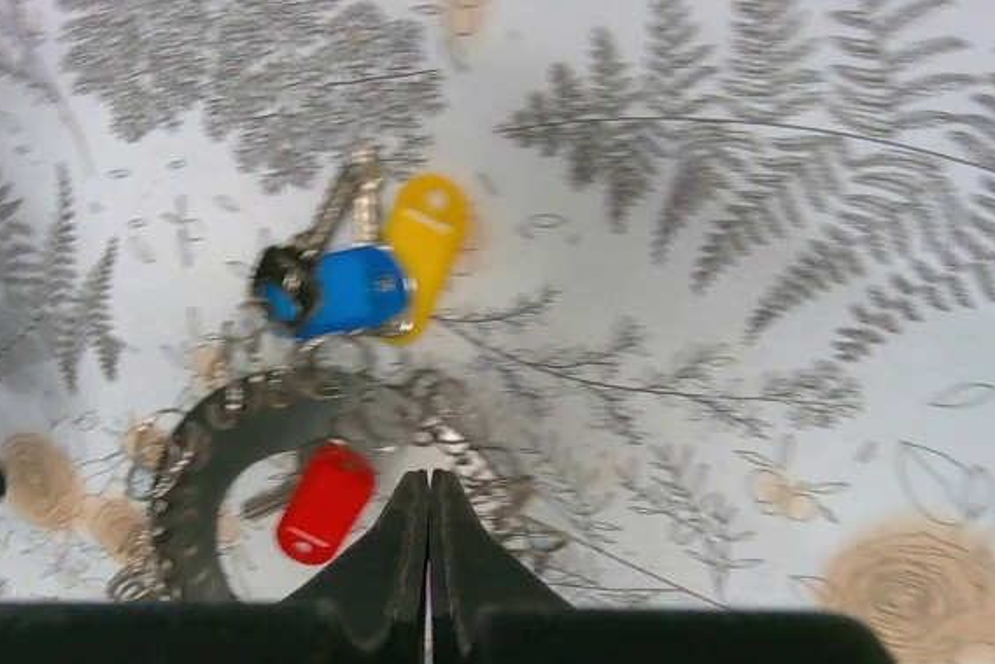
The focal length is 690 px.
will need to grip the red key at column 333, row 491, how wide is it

2.1 centimeters

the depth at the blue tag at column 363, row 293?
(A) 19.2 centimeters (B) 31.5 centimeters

A

